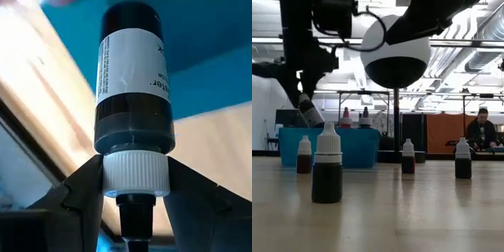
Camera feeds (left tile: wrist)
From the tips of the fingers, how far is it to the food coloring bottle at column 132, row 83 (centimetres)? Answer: Approx. 4.1 centimetres
